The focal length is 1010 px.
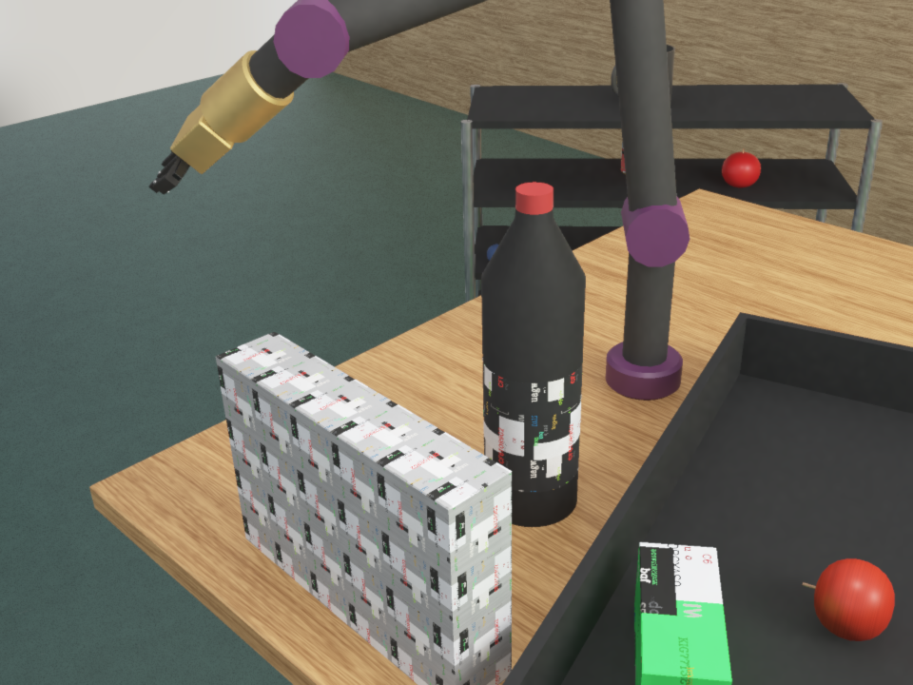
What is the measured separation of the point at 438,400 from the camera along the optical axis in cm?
111.4

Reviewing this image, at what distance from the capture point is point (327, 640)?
0.807 m

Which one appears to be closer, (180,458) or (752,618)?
(752,618)

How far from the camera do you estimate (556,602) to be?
73.2 centimetres

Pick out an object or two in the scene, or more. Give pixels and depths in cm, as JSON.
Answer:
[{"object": "box", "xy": [373, 512], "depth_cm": 71.8}]

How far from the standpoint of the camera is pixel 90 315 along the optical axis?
2.925 m

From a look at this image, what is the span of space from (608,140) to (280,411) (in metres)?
3.367

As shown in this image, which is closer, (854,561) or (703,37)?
(854,561)

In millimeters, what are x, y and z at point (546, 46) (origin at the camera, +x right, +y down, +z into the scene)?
(361, -1188, 4032)

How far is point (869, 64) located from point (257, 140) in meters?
2.463

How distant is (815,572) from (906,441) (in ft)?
0.785

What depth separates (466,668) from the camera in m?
0.722

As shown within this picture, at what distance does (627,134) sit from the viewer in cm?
98.2

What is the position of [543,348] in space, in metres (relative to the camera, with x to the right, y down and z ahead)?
(0.072, 0.005, 0.829)

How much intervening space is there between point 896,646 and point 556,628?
0.920ft

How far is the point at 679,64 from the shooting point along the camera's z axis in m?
3.562

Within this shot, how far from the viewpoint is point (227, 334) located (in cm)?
280.1

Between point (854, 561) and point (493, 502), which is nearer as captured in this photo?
point (493, 502)
